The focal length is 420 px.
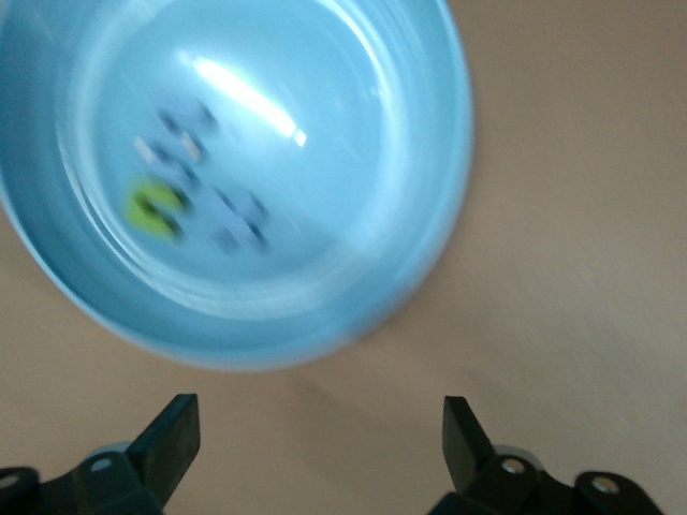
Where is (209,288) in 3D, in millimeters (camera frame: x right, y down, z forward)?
(-65, 12, 198)

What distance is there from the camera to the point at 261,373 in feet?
0.70

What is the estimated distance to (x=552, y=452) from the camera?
0.21m

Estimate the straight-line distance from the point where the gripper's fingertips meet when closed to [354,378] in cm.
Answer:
4.8

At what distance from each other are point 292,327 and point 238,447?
0.08 meters

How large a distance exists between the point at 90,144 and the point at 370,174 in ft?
0.42

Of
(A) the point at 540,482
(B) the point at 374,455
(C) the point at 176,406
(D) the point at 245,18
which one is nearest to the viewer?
(A) the point at 540,482

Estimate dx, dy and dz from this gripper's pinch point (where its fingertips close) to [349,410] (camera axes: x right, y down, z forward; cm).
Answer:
(1.2, 1.4, 4.9)

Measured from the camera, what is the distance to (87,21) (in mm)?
176

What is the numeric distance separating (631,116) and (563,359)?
0.12m

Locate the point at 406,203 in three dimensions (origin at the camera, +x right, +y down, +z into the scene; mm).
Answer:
(25, -25, 179)

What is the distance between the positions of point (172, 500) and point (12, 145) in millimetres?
196

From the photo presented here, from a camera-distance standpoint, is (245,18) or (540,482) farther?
(245,18)

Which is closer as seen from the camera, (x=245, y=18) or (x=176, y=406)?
(x=176, y=406)

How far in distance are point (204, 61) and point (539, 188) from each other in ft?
0.53

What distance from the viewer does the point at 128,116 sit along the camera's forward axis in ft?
0.62

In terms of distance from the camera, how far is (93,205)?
0.19m

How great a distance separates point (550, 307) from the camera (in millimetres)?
198

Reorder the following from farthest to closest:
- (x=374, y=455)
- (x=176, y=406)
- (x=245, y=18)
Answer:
(x=374, y=455), (x=245, y=18), (x=176, y=406)

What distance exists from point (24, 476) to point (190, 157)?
0.13m

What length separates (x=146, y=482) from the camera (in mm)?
107

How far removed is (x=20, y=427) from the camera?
22.7 cm

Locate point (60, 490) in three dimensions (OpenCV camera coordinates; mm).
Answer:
(-70, 56, 101)

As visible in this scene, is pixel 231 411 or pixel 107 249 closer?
pixel 107 249

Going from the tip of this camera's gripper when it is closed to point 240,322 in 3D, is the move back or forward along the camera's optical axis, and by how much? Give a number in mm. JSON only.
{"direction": "forward", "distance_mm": 30}

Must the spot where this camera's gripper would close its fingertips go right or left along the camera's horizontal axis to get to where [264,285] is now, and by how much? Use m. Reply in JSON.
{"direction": "left", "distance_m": 0.028}

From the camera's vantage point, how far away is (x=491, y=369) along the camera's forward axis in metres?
0.20
